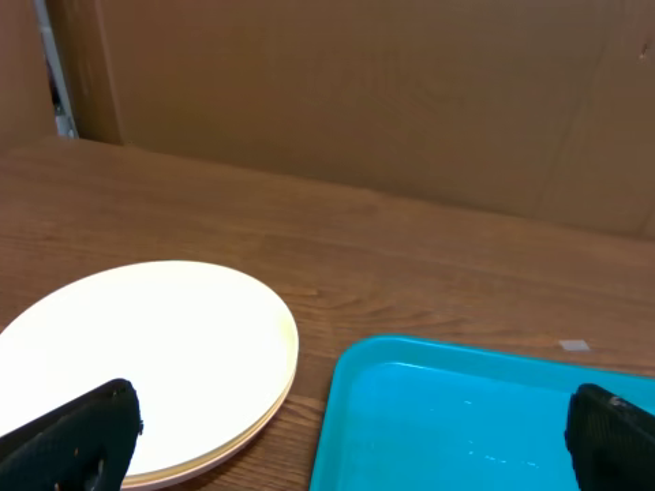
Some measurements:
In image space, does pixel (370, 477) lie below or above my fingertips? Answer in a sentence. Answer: Pixel (370, 477) appears below the fingertips in the image.
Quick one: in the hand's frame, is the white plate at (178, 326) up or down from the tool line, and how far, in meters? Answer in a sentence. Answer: You'd move 0.130 metres down.
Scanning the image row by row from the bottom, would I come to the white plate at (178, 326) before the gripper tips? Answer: No.
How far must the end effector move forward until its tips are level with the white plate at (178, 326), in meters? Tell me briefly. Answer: Around 0.203 metres to go.
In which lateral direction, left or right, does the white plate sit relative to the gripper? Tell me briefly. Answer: Left, as far as I can tell.
